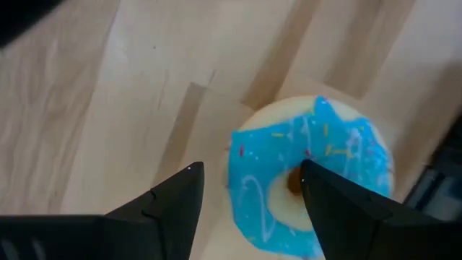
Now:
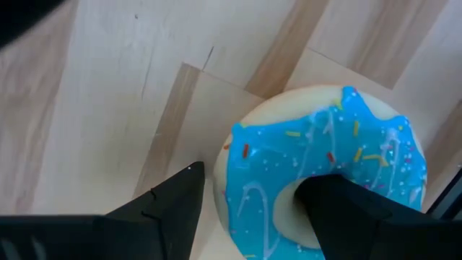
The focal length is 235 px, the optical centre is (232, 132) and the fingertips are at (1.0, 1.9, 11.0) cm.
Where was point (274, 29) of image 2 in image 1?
[261, 56]
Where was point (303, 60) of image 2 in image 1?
[288, 79]
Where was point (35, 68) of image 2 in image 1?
[71, 89]
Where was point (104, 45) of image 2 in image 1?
[128, 69]
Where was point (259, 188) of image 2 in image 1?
[254, 179]
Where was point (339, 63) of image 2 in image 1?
[316, 80]
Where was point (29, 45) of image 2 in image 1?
[68, 70]
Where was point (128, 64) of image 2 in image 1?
[148, 82]
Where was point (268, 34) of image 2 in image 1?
[256, 61]
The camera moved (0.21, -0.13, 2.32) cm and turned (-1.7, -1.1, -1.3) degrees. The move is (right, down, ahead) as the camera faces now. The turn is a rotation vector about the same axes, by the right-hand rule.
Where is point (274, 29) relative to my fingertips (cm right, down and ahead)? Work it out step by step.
Same point in image 1: (261, 56)
Lens distortion: small
Corrected for the turn = (261, 56) rotated by (1.7, 1.1, 1.3) degrees = (268, 49)
Parallax in y = 49 - 29 = 20 px
Pixels from centre = 49 - 132 = -83 px
Depth = (focal length * move down - pixels from centre * move ahead) / parallax = (235 * (-0.13) - (-83) * 2.32) / 20 = (-30.55 - (-192.56)) / 20 = 162.01 / 20 = 8.1 cm
Right of the camera = (x - centre x) * depth / focal length = (274 - 232) * 8.1 / 235 = 1.4 cm
Down from the camera = (y - centre y) * depth / focal length = (29 - 132) * 8.1 / 235 = -3.6 cm
Offset = (right, down, depth) - fingertips = (1.4, -3.6, 8.1) - (1.0, 1.9, 11.0) = (0.4, -5.5, -2.9) cm
Between the fingers? no
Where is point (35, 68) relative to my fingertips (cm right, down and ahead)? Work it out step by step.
Same point in image 1: (71, 89)
Lens distortion: small
Corrected for the turn = (71, 89) rotated by (1.7, 1.1, 1.3) degrees = (78, 79)
Parallax in x = 78 - 35 = 43 px
Pixels from centre = 78 - 232 = -154 px
Depth = (focal length * move right - pixels from centre * move ahead) / parallax = (235 * 0.21 - (-154) * 2.32) / 43 = (49.35 - (-357.28)) / 43 = 406.63 / 43 = 9.5 cm
Right of the camera ≈ -8.2 cm
Down from the camera ≈ -2.6 cm
Offset = (right, down, depth) - fingertips = (-8.2, -2.6, 9.5) - (1.0, 1.9, 11.0) = (-9.2, -4.5, -1.5) cm
Between the fingers? no
